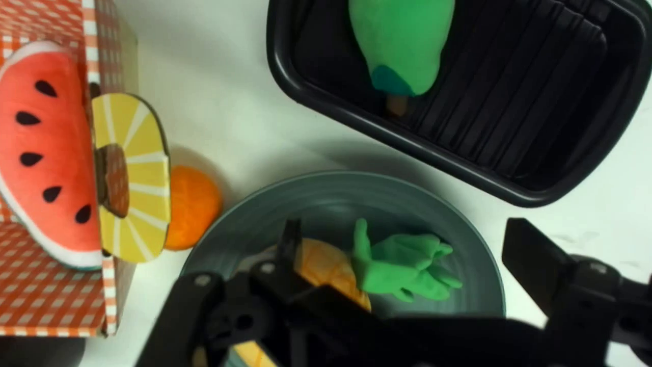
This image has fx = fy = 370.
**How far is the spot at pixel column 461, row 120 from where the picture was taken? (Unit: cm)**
27.9

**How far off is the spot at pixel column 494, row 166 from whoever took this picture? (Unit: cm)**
28.9

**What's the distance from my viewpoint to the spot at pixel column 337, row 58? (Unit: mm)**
264

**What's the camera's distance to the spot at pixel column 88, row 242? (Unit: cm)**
22.0

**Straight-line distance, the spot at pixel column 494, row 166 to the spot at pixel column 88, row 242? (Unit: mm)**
282

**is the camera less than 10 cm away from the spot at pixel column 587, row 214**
no

